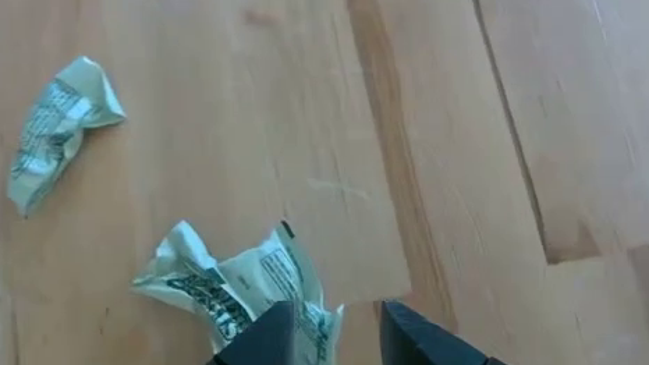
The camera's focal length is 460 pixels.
(1) Tell me the gap between the fingertips and the candy wrapper @ (75, 106).
[A] 11.8 cm
[B] 6.6 cm
Solution: A
